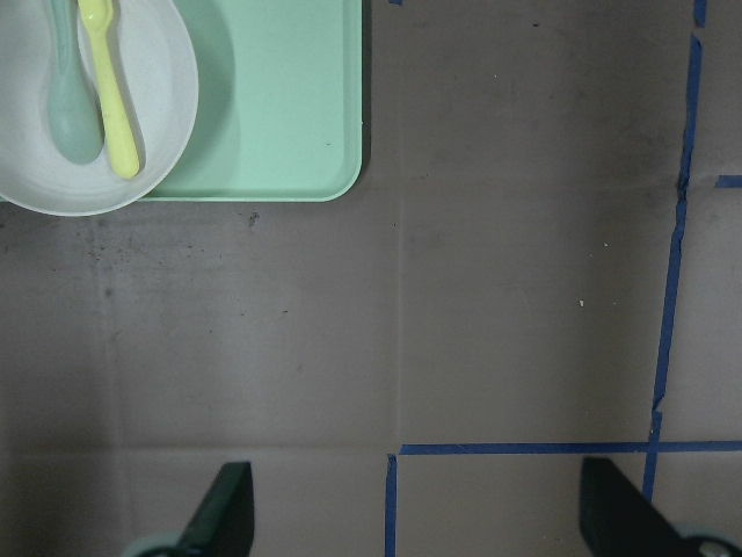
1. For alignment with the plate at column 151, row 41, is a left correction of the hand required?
yes
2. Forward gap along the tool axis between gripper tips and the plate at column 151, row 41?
The plate at column 151, row 41 is 10.6 inches ahead.
